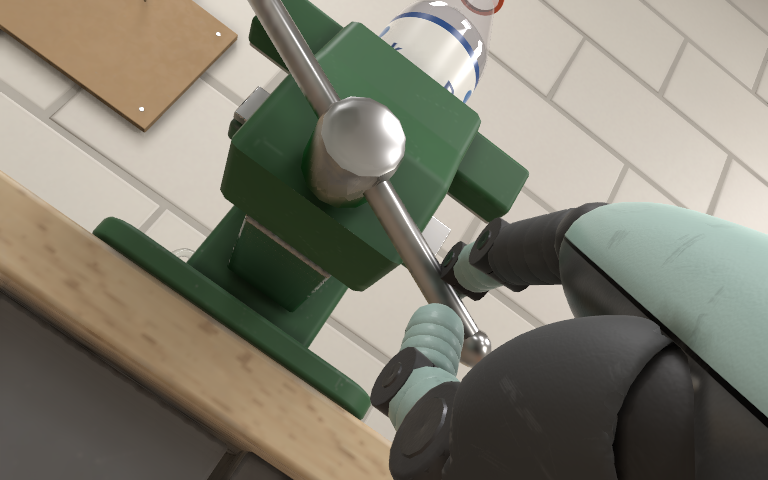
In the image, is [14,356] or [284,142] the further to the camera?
[14,356]

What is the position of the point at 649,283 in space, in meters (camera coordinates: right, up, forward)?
(0.037, -0.006, 0.083)

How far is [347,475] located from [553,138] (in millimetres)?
1094

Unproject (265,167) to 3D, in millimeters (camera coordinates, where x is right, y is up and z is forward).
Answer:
(-41, 25, 210)

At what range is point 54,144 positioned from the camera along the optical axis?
934 millimetres

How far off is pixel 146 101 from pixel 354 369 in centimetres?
55.2

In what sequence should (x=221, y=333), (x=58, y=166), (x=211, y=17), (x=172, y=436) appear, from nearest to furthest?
(x=221, y=333) < (x=172, y=436) < (x=58, y=166) < (x=211, y=17)

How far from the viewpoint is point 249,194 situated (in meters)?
0.23

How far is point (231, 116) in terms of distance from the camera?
41.12 inches

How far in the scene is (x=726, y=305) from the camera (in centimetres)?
6.9

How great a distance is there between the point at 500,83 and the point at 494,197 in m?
1.06

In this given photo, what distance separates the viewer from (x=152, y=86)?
996mm

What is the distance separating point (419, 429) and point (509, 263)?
0.06 metres

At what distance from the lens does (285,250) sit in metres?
0.26

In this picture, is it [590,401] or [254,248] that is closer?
[590,401]

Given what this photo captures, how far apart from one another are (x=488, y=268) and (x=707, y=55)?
1634 millimetres

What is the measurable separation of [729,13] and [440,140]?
67.27 inches

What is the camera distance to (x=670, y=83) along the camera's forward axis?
4.732 feet

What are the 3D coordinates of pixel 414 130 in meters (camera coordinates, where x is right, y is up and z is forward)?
(0.012, 0.044, 0.246)

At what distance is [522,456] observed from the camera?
0.265 feet

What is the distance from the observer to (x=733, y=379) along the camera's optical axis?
6.2cm

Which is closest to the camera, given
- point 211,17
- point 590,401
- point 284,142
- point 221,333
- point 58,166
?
point 590,401

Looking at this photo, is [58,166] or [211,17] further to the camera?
[211,17]
